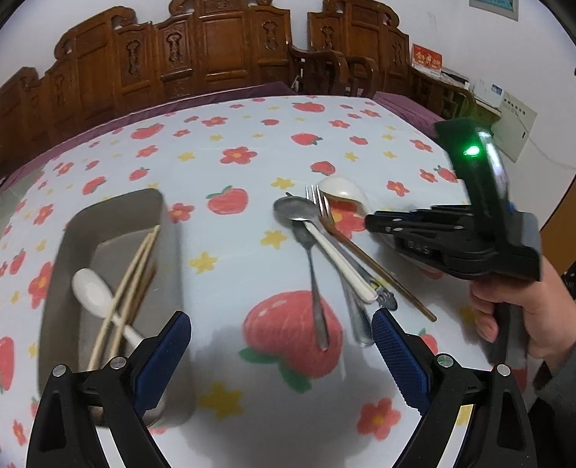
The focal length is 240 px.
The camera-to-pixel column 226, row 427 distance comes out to 12.2 cm.
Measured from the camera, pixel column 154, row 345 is 7.5 cm away.
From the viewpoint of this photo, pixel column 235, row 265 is 21.4 cm away.
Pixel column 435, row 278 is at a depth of 21.4 cm.
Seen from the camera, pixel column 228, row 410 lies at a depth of 13.1 cm.
